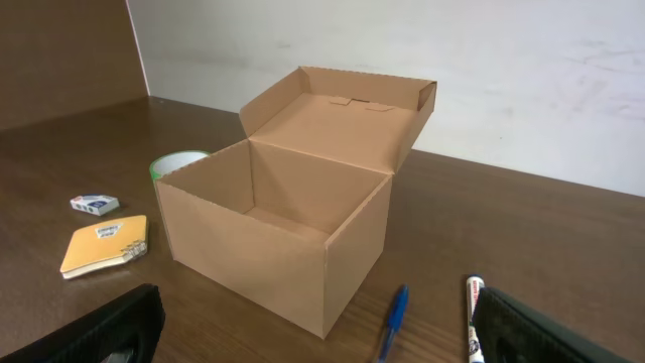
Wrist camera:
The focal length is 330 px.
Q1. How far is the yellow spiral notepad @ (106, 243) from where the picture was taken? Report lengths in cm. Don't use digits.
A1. Thirty-six centimetres.

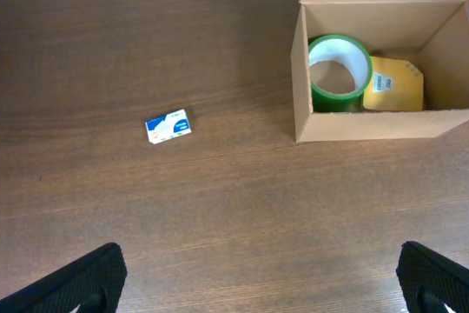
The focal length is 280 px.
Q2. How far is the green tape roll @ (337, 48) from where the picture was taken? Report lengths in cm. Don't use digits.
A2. Thirty-eight centimetres.

